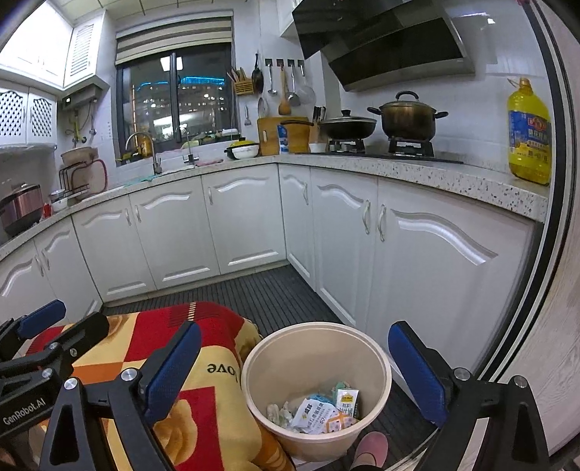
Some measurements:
Q1. If I drew a straight line from point (x=321, y=259) to point (x=255, y=423), how long would it be in millimeters? A rough figure will do.
A1. 887 mm

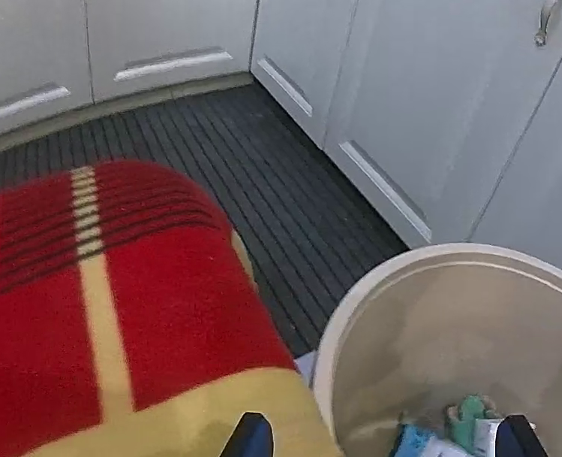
Q2. If I drew a straight line from point (x=170, y=138) to point (x=184, y=286), how long would it be in millimeters? A rough figure will do.
A2. 1041 mm

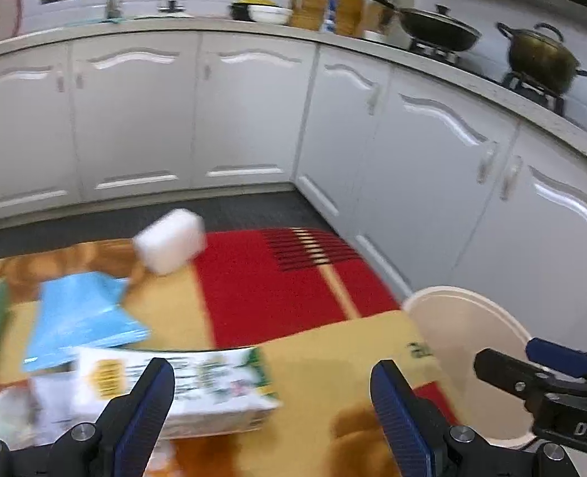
Q3. If I drew a straight line from point (x=227, y=148) to point (x=314, y=425), how long would it be in millimeters? A rough figure will do.
A3. 1276 mm

